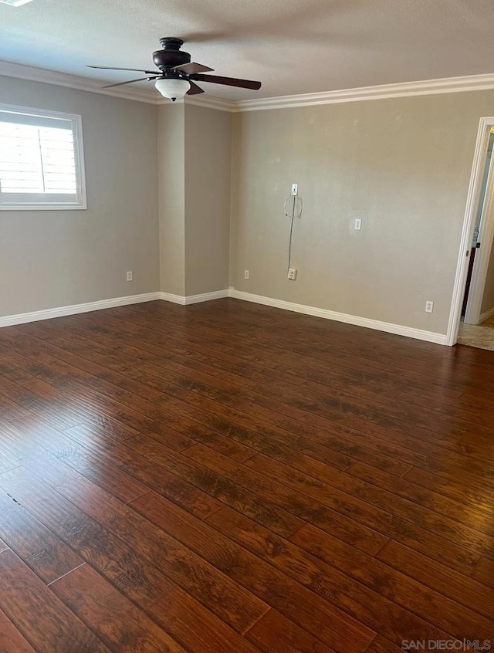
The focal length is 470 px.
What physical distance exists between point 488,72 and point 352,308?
2.59 m

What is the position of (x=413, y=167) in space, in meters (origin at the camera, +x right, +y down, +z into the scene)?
(1.68, -1.61, 4.74)

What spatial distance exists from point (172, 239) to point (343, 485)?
14.0 feet

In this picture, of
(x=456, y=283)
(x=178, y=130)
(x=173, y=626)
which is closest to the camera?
(x=173, y=626)

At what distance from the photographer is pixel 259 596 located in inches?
69.0

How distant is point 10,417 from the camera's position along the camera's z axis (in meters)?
3.05

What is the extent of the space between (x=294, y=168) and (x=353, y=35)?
2539mm

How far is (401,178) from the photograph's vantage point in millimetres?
4844

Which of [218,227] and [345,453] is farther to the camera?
[218,227]

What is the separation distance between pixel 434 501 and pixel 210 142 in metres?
4.91

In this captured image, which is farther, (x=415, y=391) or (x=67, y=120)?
(x=67, y=120)

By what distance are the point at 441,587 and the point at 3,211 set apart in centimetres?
474

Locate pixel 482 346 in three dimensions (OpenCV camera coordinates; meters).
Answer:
(2.43, 0.21, 4.86)

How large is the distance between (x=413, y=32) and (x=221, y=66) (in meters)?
1.73

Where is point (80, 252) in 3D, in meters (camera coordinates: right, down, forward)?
(-1.90, -0.84, 5.35)

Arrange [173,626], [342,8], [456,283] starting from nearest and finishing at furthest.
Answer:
[173,626], [342,8], [456,283]

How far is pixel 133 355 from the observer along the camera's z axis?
4211 mm

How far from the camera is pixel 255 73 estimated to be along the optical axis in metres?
4.32

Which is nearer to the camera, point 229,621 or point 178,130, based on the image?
point 229,621

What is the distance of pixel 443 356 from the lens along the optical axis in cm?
449

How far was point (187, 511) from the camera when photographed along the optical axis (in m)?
2.20

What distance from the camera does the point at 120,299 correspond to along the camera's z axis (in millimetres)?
5883

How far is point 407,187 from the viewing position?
482 cm
